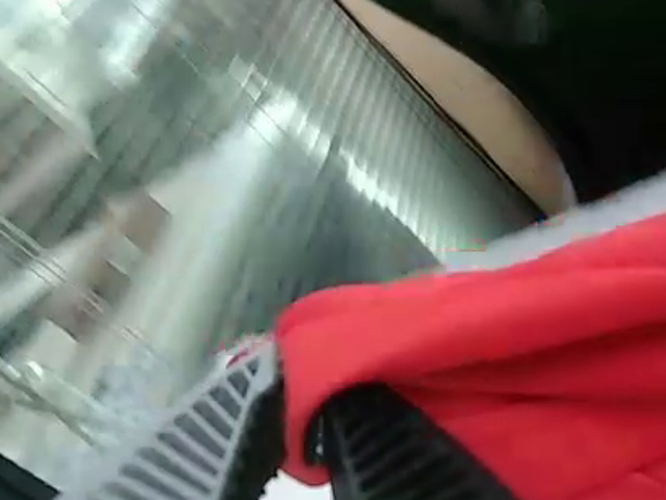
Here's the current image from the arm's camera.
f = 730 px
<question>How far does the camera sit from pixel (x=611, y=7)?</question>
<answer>0.573 m</answer>
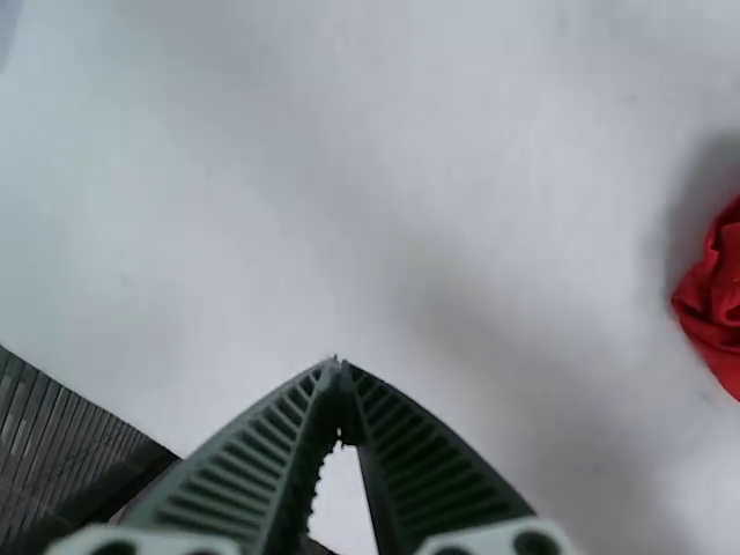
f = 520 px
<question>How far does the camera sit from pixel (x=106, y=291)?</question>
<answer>0.254 m</answer>
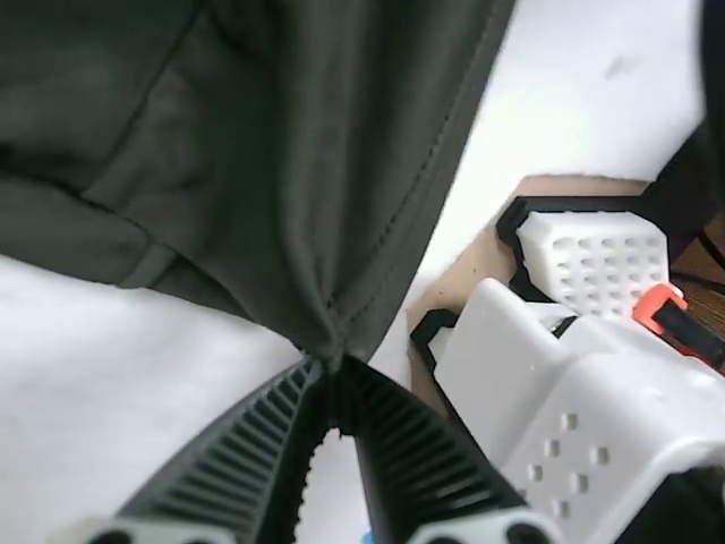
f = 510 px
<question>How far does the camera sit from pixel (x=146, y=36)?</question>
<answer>0.120 m</answer>
